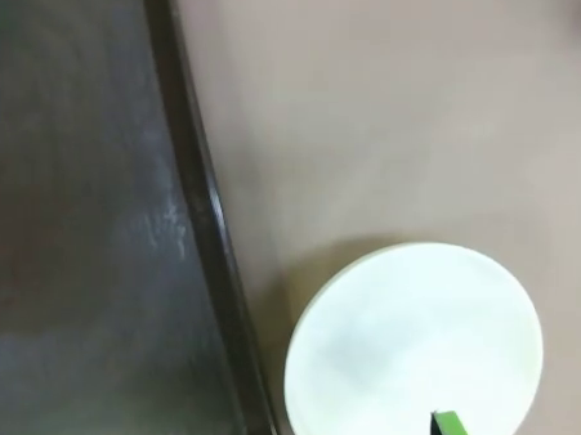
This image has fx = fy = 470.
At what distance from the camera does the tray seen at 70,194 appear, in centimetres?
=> It's about 20.7 cm away.
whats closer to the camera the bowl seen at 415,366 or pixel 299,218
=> The bowl seen at 415,366 is closest.
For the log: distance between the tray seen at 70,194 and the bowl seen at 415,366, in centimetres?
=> 17.5 cm
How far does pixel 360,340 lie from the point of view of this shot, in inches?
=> Pixel 360,340 sits about 6.9 in away.
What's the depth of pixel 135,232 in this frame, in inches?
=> It's roughly 8.3 in from the lens.
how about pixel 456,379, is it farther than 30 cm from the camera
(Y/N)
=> N
